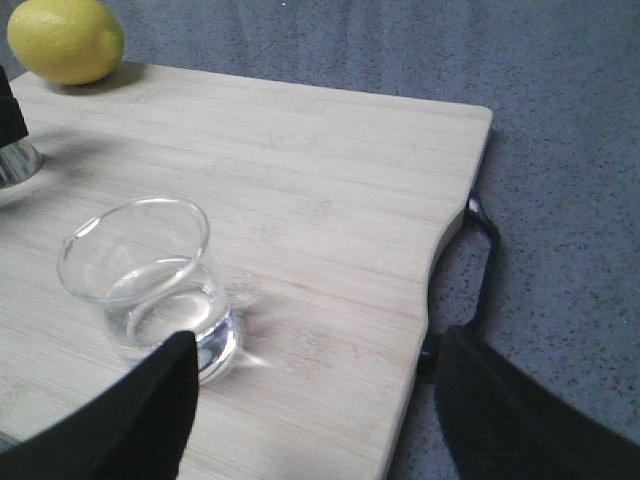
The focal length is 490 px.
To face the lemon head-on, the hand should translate 17.4 cm left and 7.3 cm up.
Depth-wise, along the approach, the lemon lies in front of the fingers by 27.1 cm.
